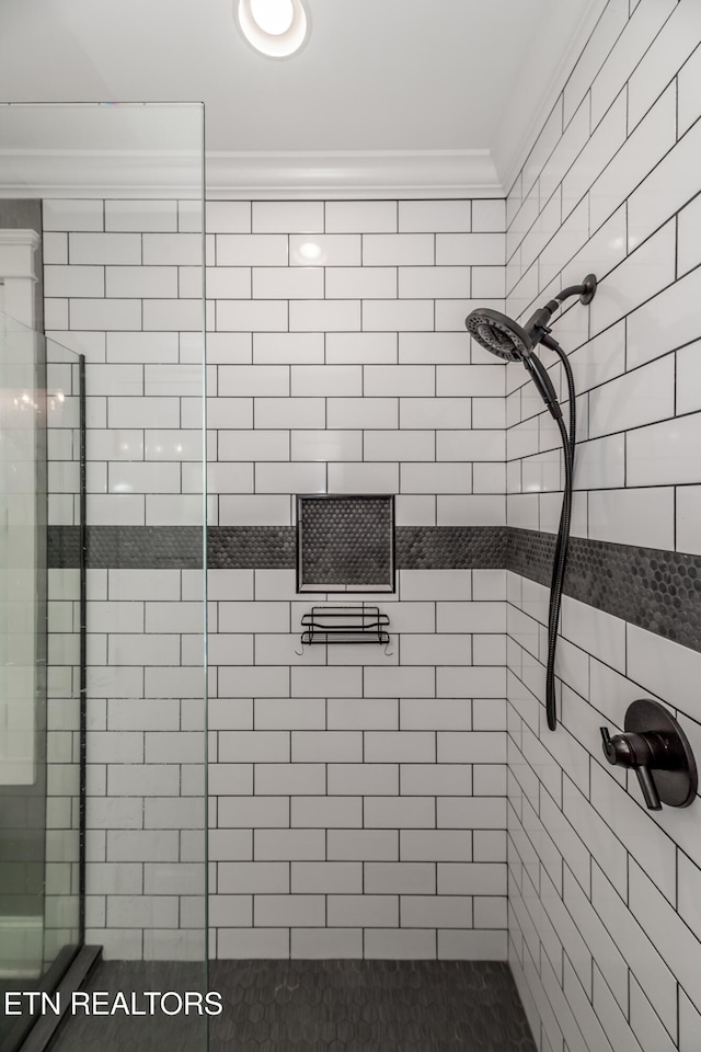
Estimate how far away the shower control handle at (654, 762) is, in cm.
85.3
